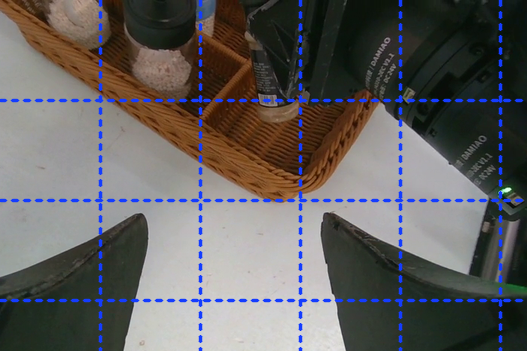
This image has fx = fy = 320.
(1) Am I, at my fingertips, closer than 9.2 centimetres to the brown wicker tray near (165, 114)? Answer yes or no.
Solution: No.
